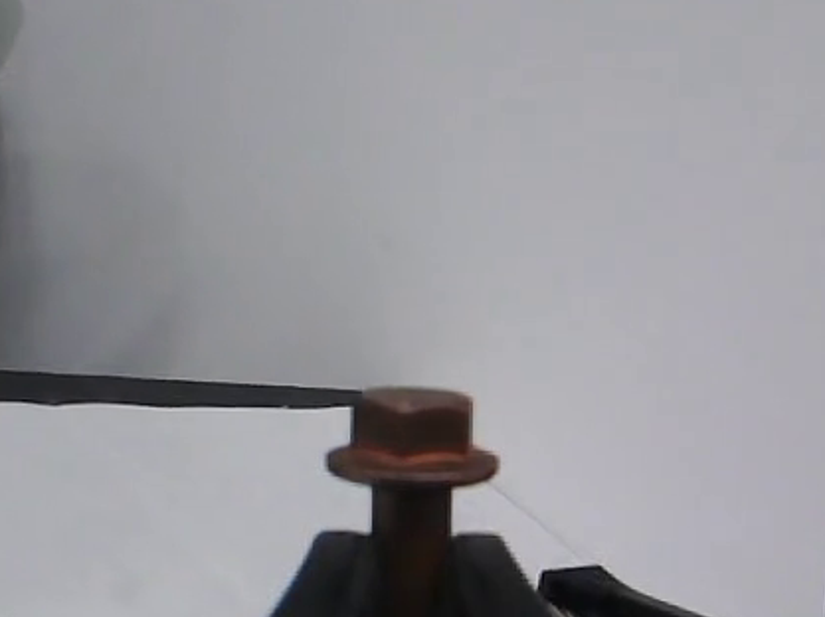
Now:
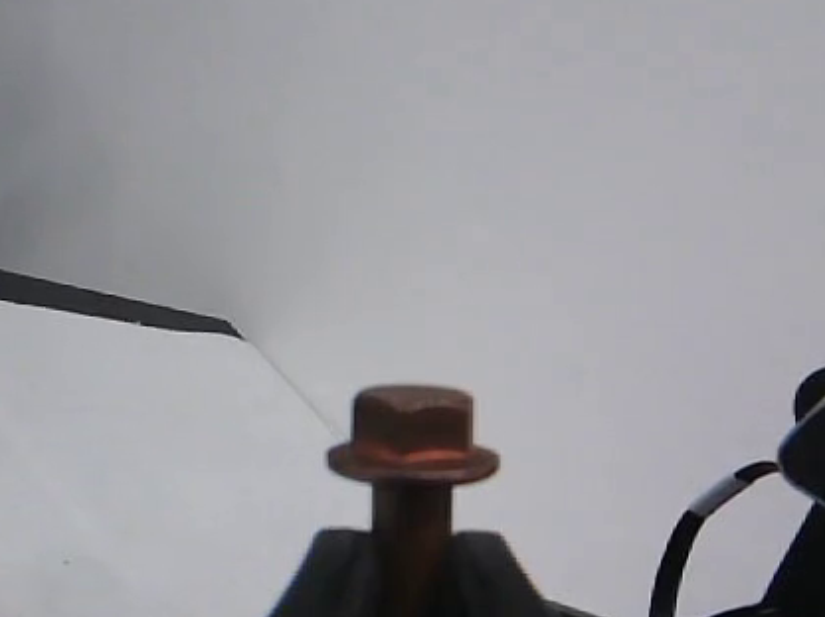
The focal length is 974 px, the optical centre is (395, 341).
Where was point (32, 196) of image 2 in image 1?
[173, 304]
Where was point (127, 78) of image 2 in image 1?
[241, 178]
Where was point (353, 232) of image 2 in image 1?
[474, 284]
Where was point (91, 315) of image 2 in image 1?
[239, 407]
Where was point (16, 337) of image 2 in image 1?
[174, 439]
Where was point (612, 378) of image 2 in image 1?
[766, 388]
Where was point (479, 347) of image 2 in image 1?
[620, 377]
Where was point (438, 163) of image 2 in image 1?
[547, 202]
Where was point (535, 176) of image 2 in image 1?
[647, 198]
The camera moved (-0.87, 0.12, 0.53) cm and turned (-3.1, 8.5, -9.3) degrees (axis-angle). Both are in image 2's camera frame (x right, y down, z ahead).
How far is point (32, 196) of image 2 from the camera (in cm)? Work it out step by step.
Same point in image 1: (173, 304)
Lens distortion: small
Without the rotation = (173, 304) rotated by (3.1, -8.5, 9.3) degrees = (28, 199)
Disparity in x = 28 - 32 = -4 px, too small to triangulate
Estimated depth ~ 108.1 cm
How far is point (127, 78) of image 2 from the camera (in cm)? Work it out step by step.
Same point in image 1: (241, 178)
Lens distortion: small
Without the rotation = (241, 178) rotated by (3.1, -8.5, 9.3) degrees = (121, 81)
Disparity in x = 121 - 127 = -6 px, too small to triangulate
Estimated depth ~ 102.3 cm
